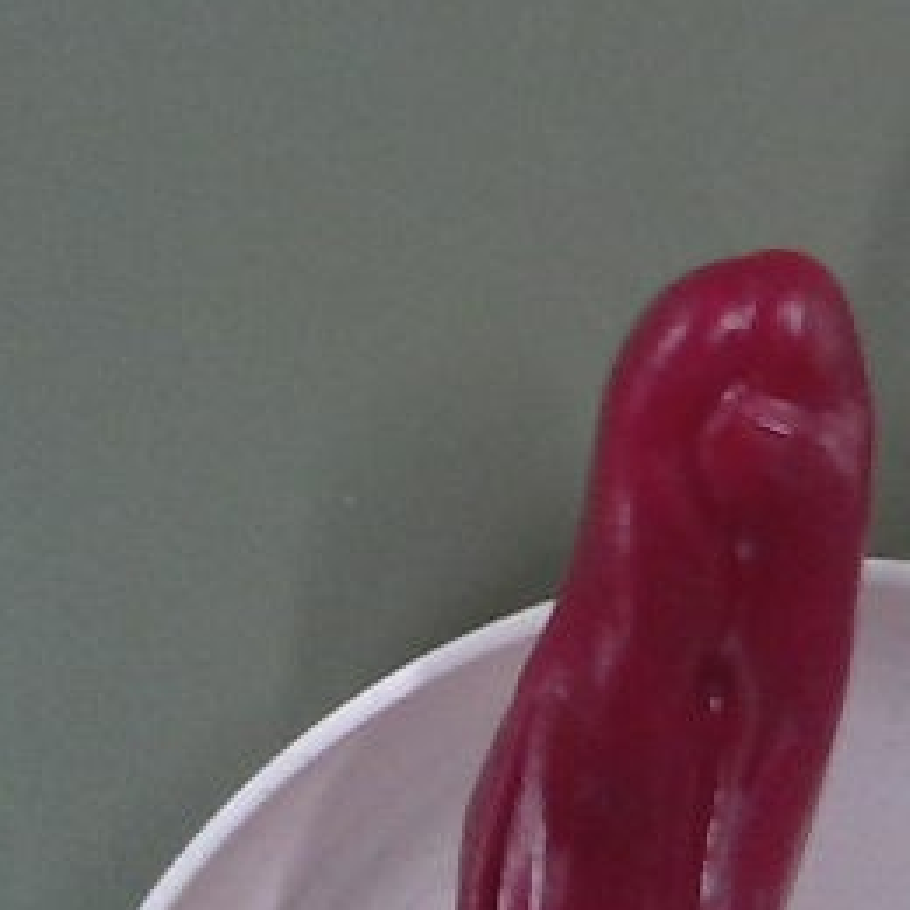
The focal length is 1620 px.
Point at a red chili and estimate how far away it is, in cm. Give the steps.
Position in the image: (642, 803)
Endpoints: (536, 646), (837, 710)
Size in pixels = sqrt((837 - 536)^2 + (710 - 646)^2) = 308 px
Actual size ≈ 3.1 cm
Distance from the camera = focal length * actual size / size in pixels = 1620 * 3.1 / 308 = 16.3 cm
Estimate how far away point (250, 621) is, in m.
0.221
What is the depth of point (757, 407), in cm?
15.5
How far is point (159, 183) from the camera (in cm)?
21.9
